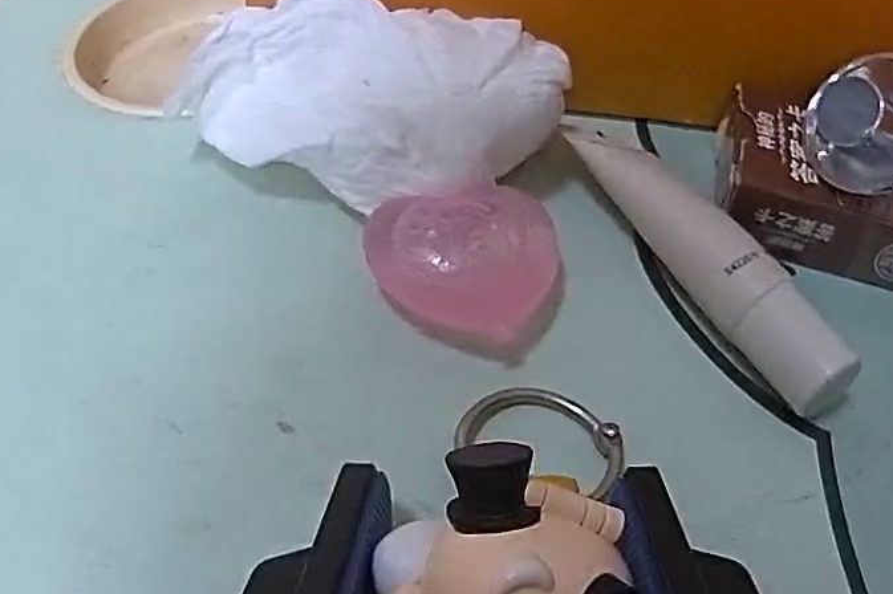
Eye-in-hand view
1. The white tube at column 737, row 285 — how wide is it in reality in centimeters? Digits only.
1.7
